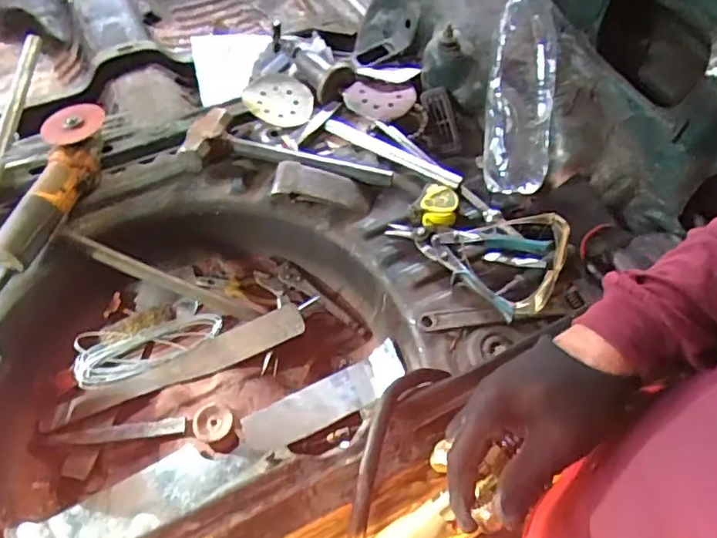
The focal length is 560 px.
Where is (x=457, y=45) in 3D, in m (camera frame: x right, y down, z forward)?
(0.161, -0.363, 0.917)

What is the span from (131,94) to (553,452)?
1.376 meters

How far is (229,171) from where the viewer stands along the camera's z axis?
0.966 metres

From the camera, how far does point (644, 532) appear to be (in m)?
0.309

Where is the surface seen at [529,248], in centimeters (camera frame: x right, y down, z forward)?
(25.4, -3.0, 83.8)

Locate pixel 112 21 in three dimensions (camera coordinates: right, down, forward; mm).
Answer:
(-721, -726, 1656)

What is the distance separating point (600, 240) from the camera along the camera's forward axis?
0.832 metres

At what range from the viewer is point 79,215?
0.904m

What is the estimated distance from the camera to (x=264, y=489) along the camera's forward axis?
0.446 meters

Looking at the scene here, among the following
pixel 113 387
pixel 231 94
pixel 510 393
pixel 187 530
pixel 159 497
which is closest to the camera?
pixel 510 393

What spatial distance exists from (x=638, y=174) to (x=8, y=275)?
0.943 m

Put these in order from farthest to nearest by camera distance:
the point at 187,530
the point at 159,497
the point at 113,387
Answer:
the point at 113,387 → the point at 159,497 → the point at 187,530

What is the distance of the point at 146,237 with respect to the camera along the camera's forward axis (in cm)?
94.1

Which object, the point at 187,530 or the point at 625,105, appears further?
the point at 625,105

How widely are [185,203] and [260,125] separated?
204 millimetres

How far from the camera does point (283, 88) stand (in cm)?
103.5

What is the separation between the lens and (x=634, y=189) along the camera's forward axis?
0.874m

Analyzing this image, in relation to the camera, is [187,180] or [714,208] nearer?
[714,208]

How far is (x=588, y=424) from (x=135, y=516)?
25.71 inches

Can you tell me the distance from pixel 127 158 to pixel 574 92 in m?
0.759

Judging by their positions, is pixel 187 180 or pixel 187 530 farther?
pixel 187 180

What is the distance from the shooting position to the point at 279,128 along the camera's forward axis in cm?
99.4

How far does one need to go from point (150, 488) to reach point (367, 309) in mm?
413
